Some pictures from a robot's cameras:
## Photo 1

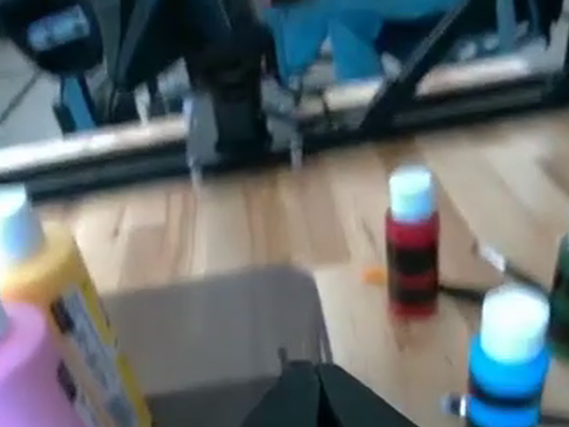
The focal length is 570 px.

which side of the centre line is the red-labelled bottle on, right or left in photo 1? right
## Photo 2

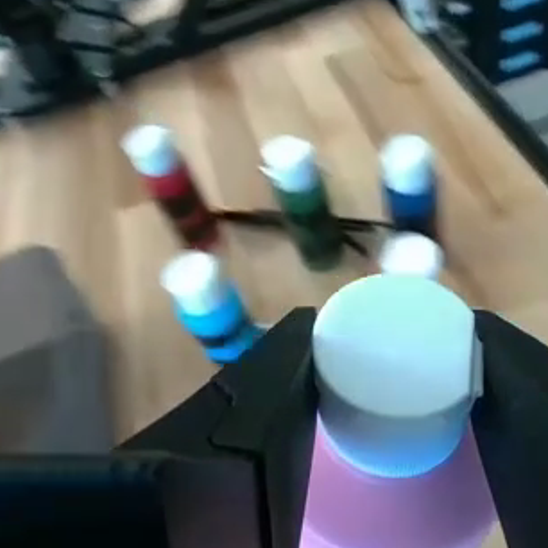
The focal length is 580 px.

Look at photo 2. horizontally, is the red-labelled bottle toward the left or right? left
